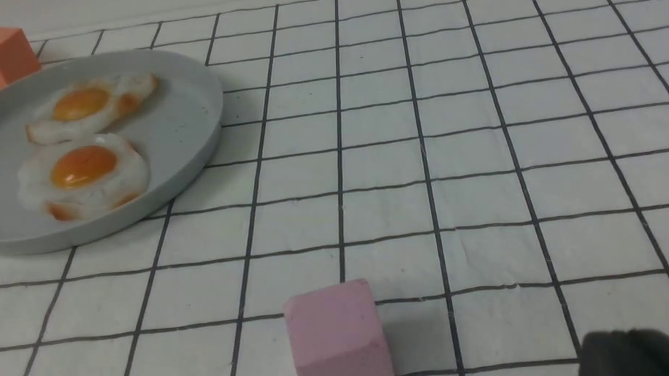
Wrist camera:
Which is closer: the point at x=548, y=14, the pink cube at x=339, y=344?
The pink cube at x=339, y=344 is closest.

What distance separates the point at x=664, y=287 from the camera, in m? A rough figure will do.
That's 0.28 m.

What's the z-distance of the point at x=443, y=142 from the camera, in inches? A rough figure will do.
It's roughly 15 in from the lens.

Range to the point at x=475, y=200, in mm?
It's about 339 mm away.

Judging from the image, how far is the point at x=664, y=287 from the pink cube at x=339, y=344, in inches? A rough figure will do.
About 6 in apart.

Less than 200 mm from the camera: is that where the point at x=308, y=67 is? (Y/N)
N

